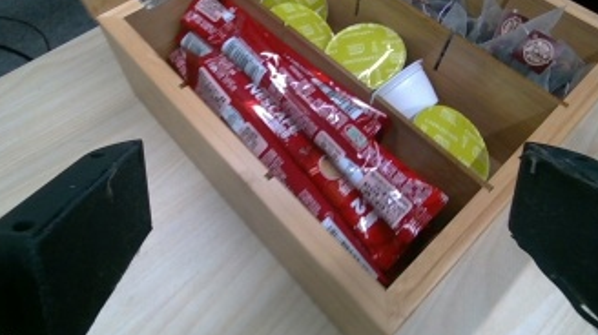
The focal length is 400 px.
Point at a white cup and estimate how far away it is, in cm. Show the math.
Position in the image: (407, 91)
Endpoints: (396, 74), (419, 112)
Apparent size = √((419 - 396)² + (112 - 74)²) = 44 px
True size ≈ 2.6 cm
Depth = focal length · true size / apparent size = 400 · 2.6 / 44 = 23.6 cm
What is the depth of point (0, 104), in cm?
29.3
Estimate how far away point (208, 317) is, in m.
0.216
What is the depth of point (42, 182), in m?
0.259
